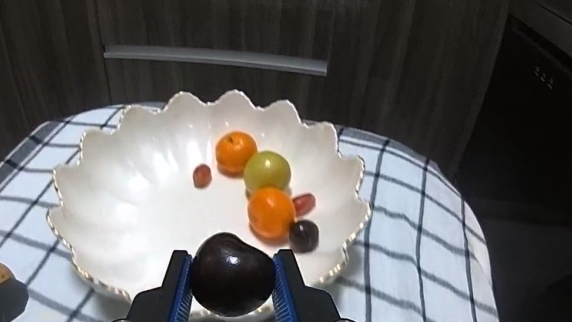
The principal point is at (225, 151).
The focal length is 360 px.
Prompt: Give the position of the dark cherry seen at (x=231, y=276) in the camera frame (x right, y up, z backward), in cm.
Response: (0.0, -3.4, -10.4)

